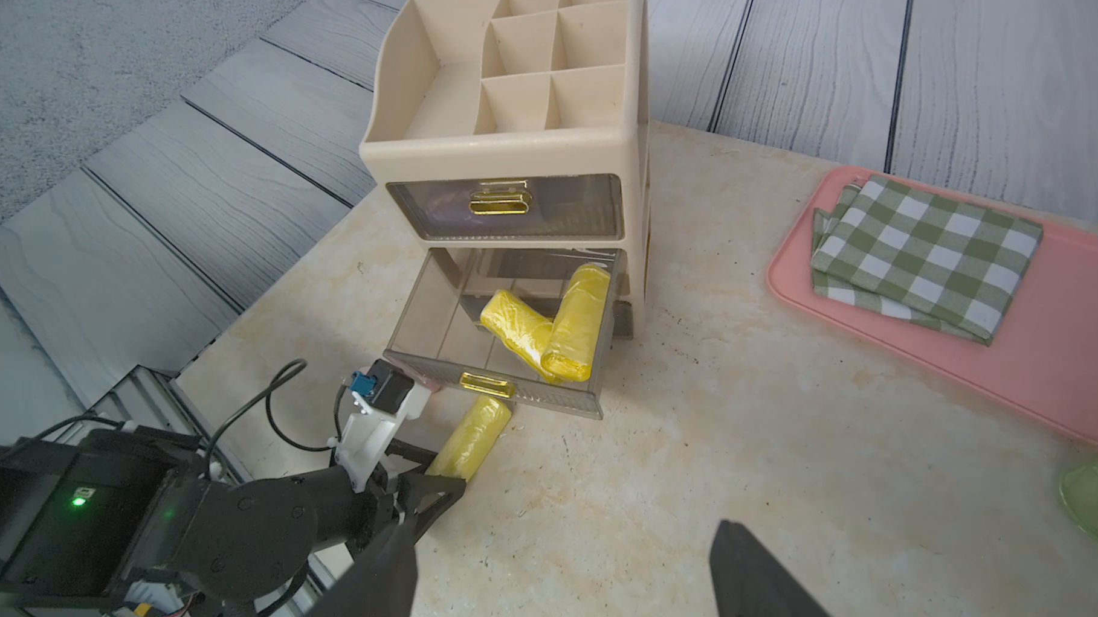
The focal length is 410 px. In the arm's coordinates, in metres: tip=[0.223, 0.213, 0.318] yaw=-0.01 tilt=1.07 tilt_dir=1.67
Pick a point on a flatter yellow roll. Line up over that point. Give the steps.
Flatter yellow roll: at (568, 355)
Spot straight below the gripper: (641, 578)
Gap right in the picture ≈ -0.036 m
Gap up in the picture ≈ 0.133 m
Picture right, in the arm's axes = (cos(yaw), sin(yaw)) = (cos(-0.01), sin(-0.01)) = (1.000, -0.010)
Picture up, in the arm's axes = (-sin(yaw), cos(yaw)) = (0.010, 1.000)
Move = gap right × picture right + gap up × picture up = -0.036 × (1.000, -0.010) + 0.133 × (0.010, 1.000) = (-0.035, 0.133) m
New position = tip + move = (0.223, 0.213) + (-0.035, 0.133) = (0.188, 0.346) m
Length of the move = √((-0.035)² + 0.133²) = 0.138 m
Lined up before the move (within 0.02 m)? 0.138 ≥ 0.02, so no
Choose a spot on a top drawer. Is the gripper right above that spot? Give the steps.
Top drawer: at (548, 207)
Spot straight below the gripper: (641, 578)
Gap right in the picture ≈ -0.042 m
Gap up in the picture ≈ 0.226 m
Picture right, in the arm's axes = (cos(yaw), sin(yaw)) = (cos(-0.01), sin(-0.01)) = (1.000, -0.010)
Picture up, in the arm's axes = (-sin(yaw), cos(yaw)) = (0.010, 1.000)
Move = gap right × picture right + gap up × picture up = -0.042 × (1.000, -0.010) + 0.226 × (0.010, 1.000) = (-0.040, 0.226) m
New position = tip + move = (0.223, 0.213) + (-0.040, 0.226) = (0.183, 0.439) m
Length of the move = √((-0.040)² + 0.226²) = 0.230 m
Lined up (within 0.02 m)? 0.230 ≥ 0.02, so no
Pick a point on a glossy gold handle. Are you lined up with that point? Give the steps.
Glossy gold handle: at (475, 383)
Spot straight below the gripper: (641, 578)
Gap right in the picture ≈ -0.120 m
Gap up in the picture ≈ 0.125 m
Picture right, in the arm's axes = (cos(yaw), sin(yaw)) = (cos(-0.01), sin(-0.01)) = (1.000, -0.010)
Picture up, in the arm's axes = (-sin(yaw), cos(yaw)) = (0.010, 1.000)
Move = gap right × picture right + gap up × picture up = -0.120 × (1.000, -0.010) + 0.125 × (0.010, 1.000) = (-0.119, 0.126) m
New position = tip + move = (0.223, 0.213) + (-0.119, 0.126) = (0.104, 0.339) m
Length of the move = √((-0.119)² + 0.126²) = 0.173 m
Lined up (within 0.02 m)? 0.173 ≥ 0.02, so no
